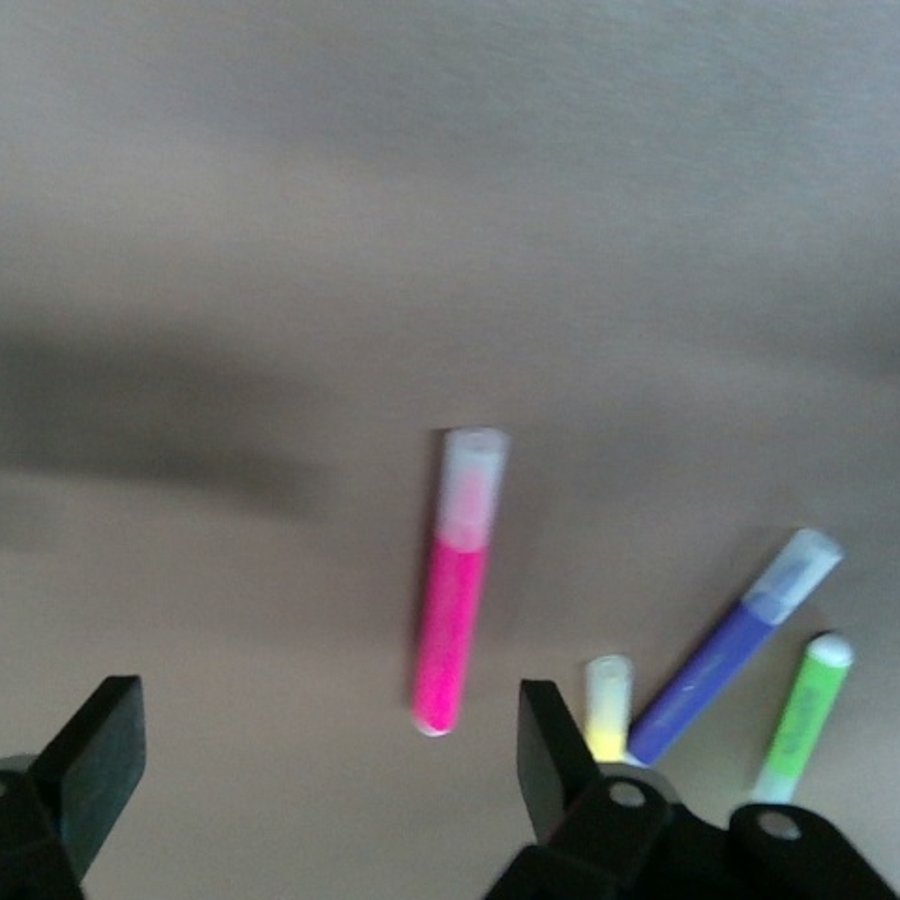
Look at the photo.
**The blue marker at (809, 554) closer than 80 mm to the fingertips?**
No.

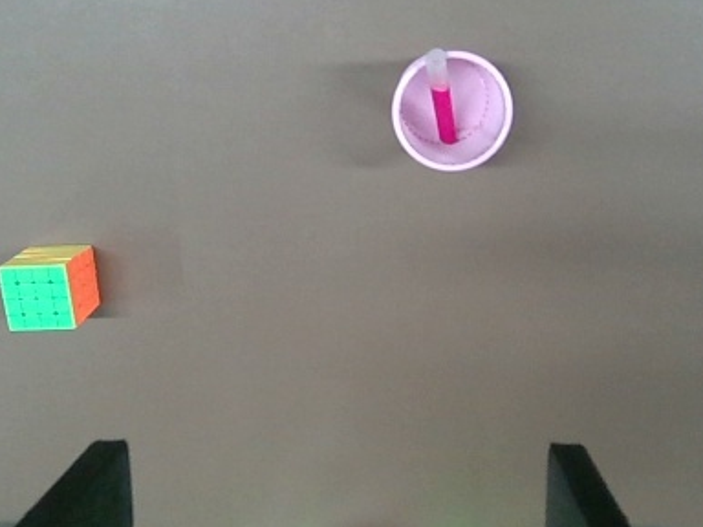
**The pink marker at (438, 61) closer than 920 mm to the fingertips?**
Yes.

